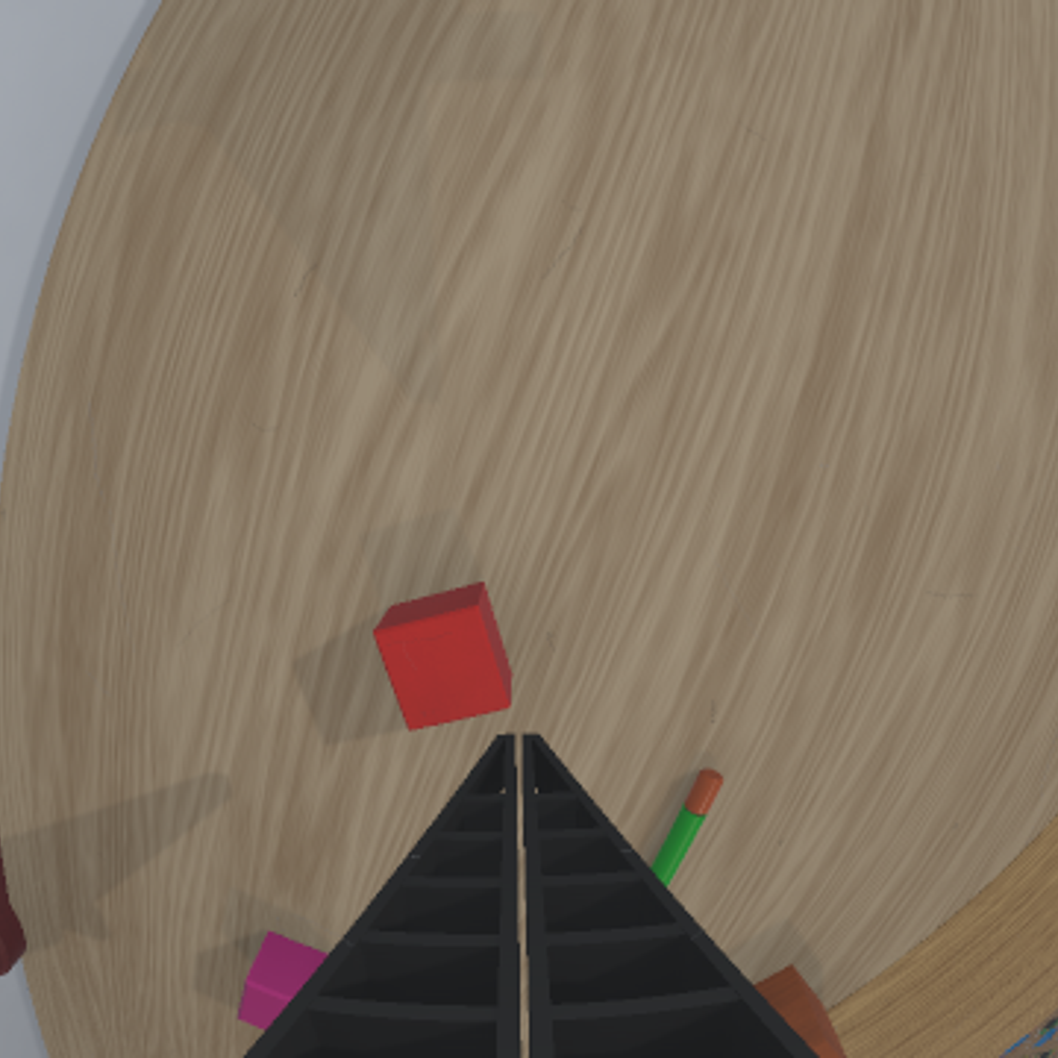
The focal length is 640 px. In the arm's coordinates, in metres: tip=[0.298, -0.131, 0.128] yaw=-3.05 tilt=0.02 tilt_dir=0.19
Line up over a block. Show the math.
Block: at (445, 656)
Where the gripper would land: (521, 622)
Error right in the picture ≈ -0.019 m
Error up in the picture ≈ 0.000 m
Picture right, in the arm's axes = (cos(yaw), sin(yaw)) = (cos(-3.05), sin(-3.05)) = (-0.996, -0.091)
Picture up, in the arm's axes = (-sin(yaw), cos(yaw)) = (0.091, -0.996)
Move = error right × picture right + error up × picture up = -0.019 × (-0.996, -0.091) + 0.000 × (0.091, -0.996) = (0.019, 0.002) m
Target = tip + move = (0.298, -0.131) + (0.019, 0.002) = (0.317, -0.129) m
Distance to move = √(0.019² + 0.002²) = 0.019 m
Lined up already (within 0.02 m)? 0.019 < 0.02, so yes
